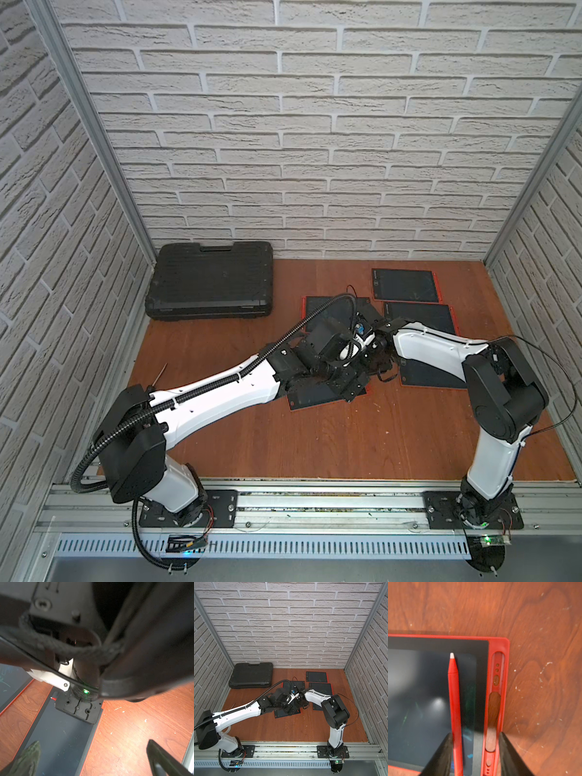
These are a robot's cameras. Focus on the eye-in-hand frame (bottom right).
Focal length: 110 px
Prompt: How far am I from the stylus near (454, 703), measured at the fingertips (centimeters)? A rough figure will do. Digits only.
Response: 4

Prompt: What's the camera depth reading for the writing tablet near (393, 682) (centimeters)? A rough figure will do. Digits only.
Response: 10

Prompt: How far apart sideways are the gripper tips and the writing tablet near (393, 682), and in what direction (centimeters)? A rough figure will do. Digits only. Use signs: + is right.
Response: -8

